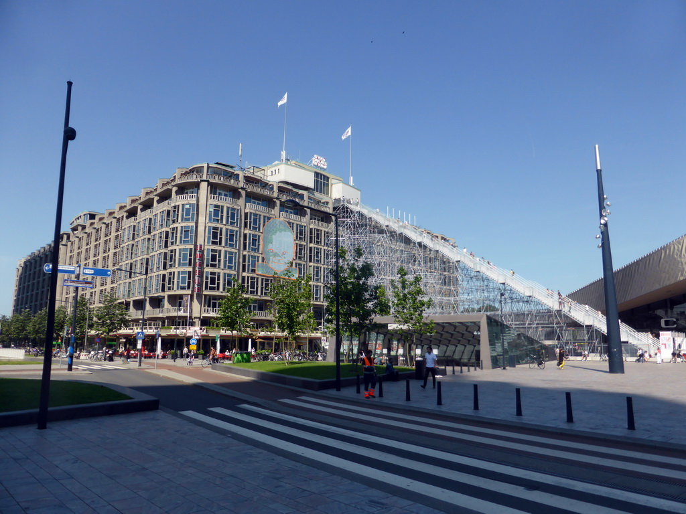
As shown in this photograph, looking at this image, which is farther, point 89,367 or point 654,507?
point 89,367

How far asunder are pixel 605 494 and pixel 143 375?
25.0 m

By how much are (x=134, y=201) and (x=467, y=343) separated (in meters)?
60.4

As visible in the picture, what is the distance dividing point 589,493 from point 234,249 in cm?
6195

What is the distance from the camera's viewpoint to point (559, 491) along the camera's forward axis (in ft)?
22.1

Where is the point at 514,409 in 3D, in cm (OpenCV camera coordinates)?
(515, 457, 1433)

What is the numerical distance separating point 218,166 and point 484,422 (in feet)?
201

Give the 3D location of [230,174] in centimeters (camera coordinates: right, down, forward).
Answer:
(-1612, -1189, 6862)

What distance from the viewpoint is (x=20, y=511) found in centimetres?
568

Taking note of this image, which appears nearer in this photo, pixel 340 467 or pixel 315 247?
pixel 340 467

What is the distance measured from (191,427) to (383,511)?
22.3 ft

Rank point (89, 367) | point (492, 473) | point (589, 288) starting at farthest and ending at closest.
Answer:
1. point (589, 288)
2. point (89, 367)
3. point (492, 473)

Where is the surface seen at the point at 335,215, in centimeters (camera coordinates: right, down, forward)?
(-31, -182, 2105)

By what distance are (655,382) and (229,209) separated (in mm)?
54608

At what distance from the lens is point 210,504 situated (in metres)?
6.00

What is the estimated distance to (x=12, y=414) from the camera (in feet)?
35.3

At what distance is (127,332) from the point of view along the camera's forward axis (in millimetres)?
69250

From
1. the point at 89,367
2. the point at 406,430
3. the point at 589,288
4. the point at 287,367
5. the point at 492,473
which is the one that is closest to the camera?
the point at 492,473

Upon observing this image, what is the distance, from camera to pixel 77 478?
704 centimetres

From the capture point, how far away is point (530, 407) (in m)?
14.8

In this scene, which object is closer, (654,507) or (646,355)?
(654,507)

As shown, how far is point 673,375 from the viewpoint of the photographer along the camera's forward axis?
26.5m

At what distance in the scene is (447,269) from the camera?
6612 cm
